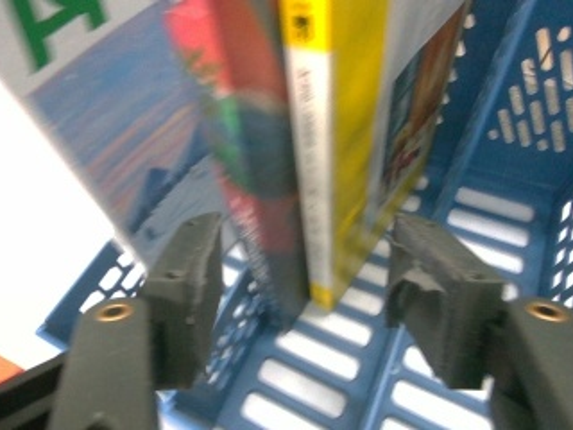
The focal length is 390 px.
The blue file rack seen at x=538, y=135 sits 27 centimeters from the camera.
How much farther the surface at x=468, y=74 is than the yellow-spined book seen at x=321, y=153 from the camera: 11 centimeters.
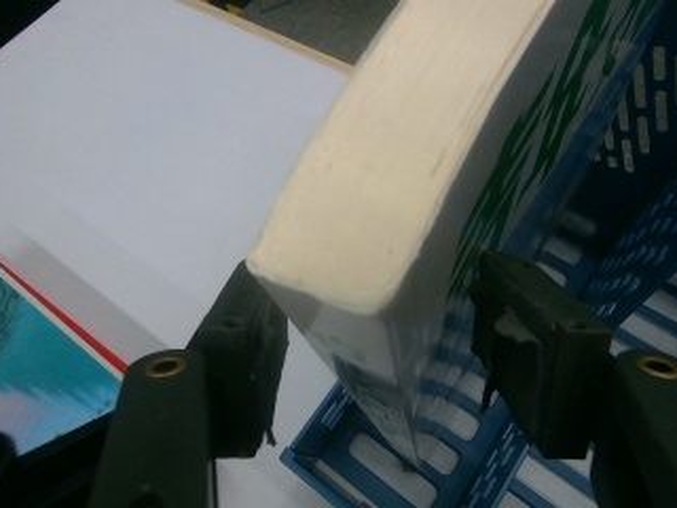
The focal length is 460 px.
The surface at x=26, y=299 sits 30 centimeters from the camera.
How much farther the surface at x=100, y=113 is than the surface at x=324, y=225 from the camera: 36 centimeters.
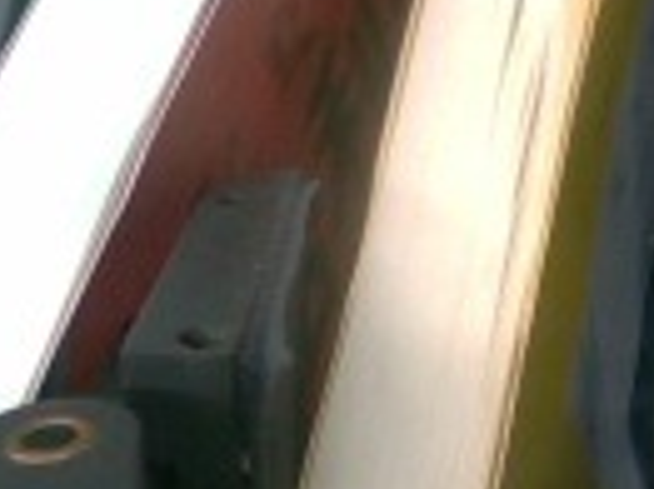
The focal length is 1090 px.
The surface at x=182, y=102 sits 9 centimeters from the camera.
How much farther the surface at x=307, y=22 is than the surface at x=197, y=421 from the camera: 4 centimeters.
